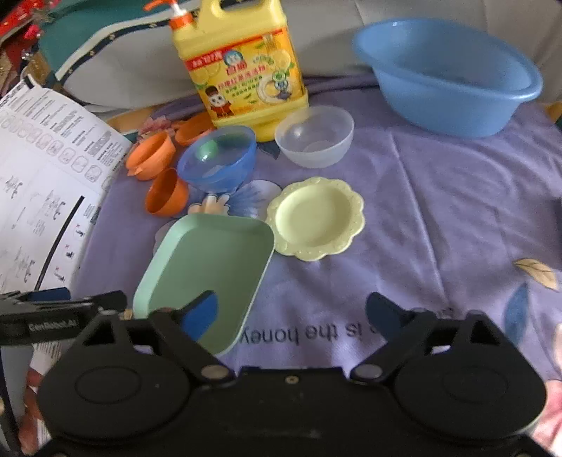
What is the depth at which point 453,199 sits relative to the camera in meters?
0.23

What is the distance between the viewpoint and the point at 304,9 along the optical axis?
32.4cm

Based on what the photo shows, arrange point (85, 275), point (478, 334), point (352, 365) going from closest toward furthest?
point (478, 334), point (352, 365), point (85, 275)

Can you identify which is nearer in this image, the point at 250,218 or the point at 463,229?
the point at 463,229

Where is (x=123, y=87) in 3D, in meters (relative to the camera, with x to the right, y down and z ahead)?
(-0.355, -0.310, 0.407)

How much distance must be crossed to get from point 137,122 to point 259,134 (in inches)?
14.57

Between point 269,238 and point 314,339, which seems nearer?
point 314,339

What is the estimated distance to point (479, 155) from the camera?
245 mm

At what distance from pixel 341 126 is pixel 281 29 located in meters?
0.15

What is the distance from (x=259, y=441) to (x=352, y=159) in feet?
0.97

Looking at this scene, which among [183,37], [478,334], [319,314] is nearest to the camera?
[478,334]

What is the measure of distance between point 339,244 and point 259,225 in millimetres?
80

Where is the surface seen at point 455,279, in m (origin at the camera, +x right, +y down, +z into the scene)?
(0.138, 0.039, 0.184)

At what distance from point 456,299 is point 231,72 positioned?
1.168ft

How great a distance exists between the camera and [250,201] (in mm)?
297

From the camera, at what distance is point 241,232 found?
26.9 cm

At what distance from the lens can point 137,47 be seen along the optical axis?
13.77 inches

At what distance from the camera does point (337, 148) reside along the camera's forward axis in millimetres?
261

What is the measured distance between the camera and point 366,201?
25.5 centimetres

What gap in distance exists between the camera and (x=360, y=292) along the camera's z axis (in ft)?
0.67

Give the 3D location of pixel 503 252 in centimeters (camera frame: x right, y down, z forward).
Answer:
(19.6, 1.8, 18.0)

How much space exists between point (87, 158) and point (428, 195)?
25.32 inches
